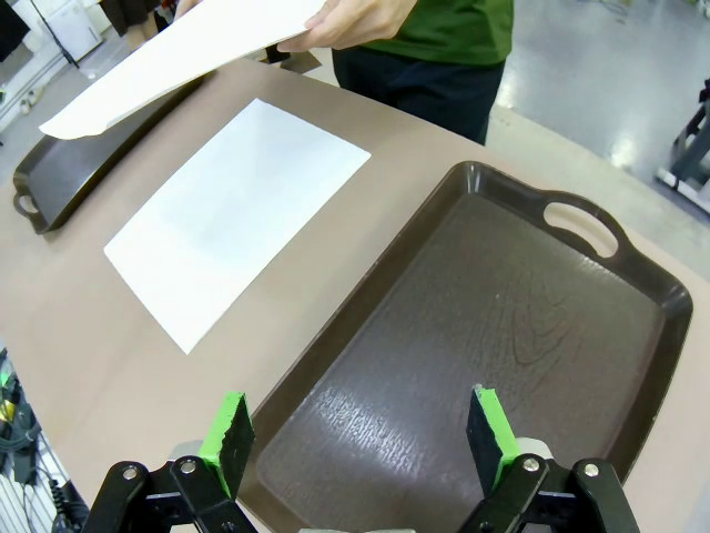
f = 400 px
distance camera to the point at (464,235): 37.9 centimeters
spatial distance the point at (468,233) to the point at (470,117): 36.3 centimeters
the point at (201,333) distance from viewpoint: 38.2 centimeters
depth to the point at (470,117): 64.0 centimeters
